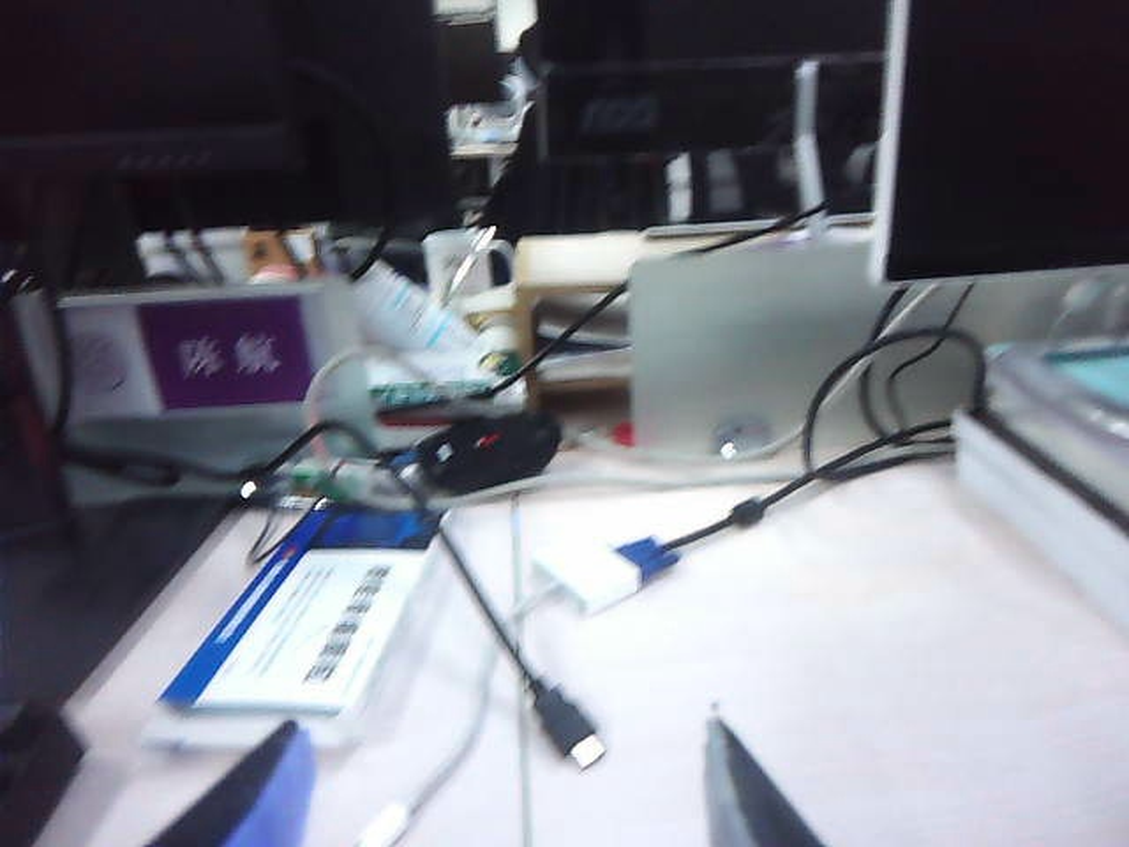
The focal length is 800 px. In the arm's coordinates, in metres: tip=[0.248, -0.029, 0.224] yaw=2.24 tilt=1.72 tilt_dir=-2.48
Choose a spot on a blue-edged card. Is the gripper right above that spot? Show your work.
Blue-edged card: pixel (309, 629)
Going straight down, the gripper lands: below the picture
Error right in the picture ≈ -0.147 m
Error up in the picture ≈ 0.275 m
Picture right, in the arm's axes = (cos(yaw), sin(yaw)) = (cos(2.24), sin(2.24)) = (-0.620, 0.784)
Picture up, in the arm's axes = (-sin(yaw), cos(yaw)) = (-0.784, -0.620)
Move = error right × picture right + error up × picture up = -0.147 × (-0.620, 0.784) + 0.275 × (-0.784, -0.620) = (-0.124, -0.286) m
New position = tip + move = (0.248, -0.029) + (-0.124, -0.286) = (0.124, -0.315) m
Length of the move = √((-0.124)² + (-0.286)²) = 0.312 m
Lined up (within 0.02 m)? 0.312 ≥ 0.02, so no
